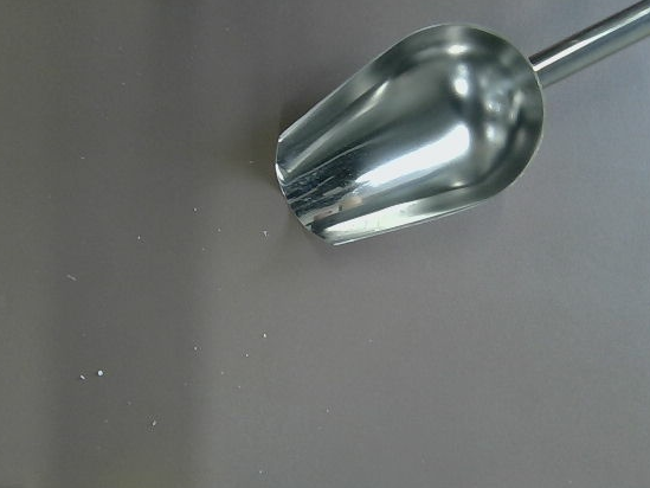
distance from camera to the surface at (x=445, y=335)? [cm] A rough figure will do.
34
How far is the surface at (x=512, y=415) away from the surface at (x=396, y=371)? [cm] A rough figure will do.
8
depth of the surface at (x=296, y=432)
[cm] A rough figure will do.
34
How far is the surface at (x=465, y=477) from where the picture was taken? [cm] A rough figure will do.
35
what depth is the surface at (x=94, y=288) at
[cm] A rough figure will do.
32
